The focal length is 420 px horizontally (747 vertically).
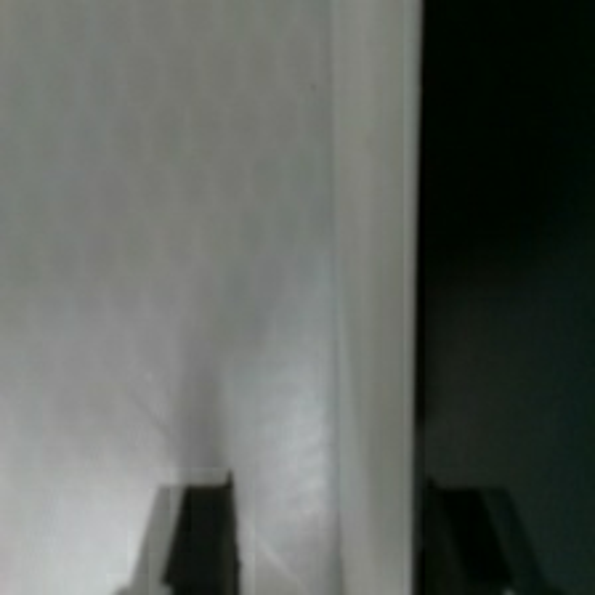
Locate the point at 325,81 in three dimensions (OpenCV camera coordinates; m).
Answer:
(0.004, -0.021, 0.073)

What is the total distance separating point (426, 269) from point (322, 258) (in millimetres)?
20

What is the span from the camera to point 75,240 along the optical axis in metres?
0.077

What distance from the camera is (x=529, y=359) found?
0.315 feet

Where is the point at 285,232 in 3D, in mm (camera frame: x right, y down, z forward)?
(-3, -7, 81)

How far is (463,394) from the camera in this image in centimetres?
9.4

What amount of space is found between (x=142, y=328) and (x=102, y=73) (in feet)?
0.088

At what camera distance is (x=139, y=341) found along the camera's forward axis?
82mm

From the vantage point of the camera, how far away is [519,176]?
0.088m

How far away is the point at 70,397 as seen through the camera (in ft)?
0.269

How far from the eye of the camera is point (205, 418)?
86 millimetres

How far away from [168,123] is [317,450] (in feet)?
0.156

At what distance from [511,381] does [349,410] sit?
0.136 ft

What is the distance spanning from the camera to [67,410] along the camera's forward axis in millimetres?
82

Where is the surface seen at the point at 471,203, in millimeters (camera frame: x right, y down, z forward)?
(35, -10, 86)

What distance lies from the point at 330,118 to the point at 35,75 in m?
0.050

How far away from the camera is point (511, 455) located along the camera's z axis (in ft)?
0.328

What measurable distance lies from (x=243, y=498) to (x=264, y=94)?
48 millimetres
